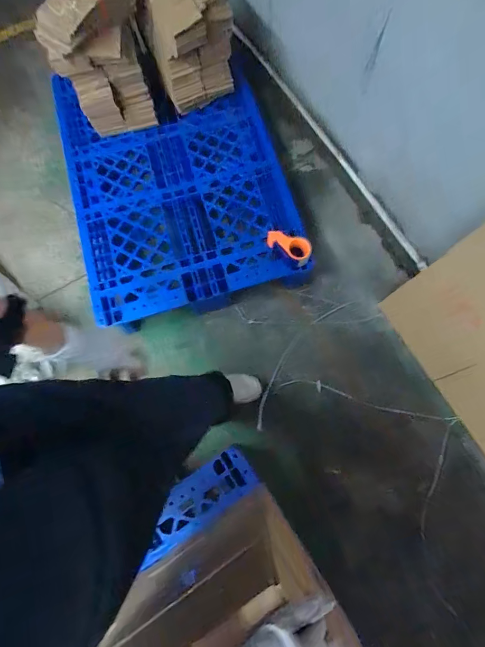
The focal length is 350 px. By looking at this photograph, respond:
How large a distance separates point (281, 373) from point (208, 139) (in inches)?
38.75

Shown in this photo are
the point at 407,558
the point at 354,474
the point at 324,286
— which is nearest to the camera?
the point at 354,474

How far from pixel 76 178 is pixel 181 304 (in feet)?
2.266

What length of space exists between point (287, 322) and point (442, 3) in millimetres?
1189

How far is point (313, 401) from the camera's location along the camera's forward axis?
1305mm

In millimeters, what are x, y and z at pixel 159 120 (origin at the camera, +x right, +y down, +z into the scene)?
(-335, -821, 1425)

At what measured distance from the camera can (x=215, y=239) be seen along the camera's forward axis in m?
1.322

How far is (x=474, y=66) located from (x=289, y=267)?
3.171ft

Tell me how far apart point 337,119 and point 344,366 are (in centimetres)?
105.9

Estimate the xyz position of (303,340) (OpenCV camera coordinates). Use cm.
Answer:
(23.8, 6.5, 137.2)

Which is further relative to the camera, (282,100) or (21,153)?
(21,153)

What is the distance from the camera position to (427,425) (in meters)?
1.212

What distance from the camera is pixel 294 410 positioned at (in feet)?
4.258

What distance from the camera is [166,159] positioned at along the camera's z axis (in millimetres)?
1427

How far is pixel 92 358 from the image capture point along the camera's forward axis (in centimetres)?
48.8

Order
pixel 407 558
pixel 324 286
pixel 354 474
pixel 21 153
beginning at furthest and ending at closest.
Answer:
pixel 21 153
pixel 407 558
pixel 324 286
pixel 354 474

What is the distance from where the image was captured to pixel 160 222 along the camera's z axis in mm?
1364

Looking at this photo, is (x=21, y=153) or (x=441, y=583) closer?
(x=441, y=583)

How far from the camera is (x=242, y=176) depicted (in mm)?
1400

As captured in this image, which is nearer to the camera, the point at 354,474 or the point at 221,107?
the point at 354,474

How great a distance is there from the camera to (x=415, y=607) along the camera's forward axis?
1.434m

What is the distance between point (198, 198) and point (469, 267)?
3.220 ft

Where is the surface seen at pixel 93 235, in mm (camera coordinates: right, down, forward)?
(-584, -345, 1380)
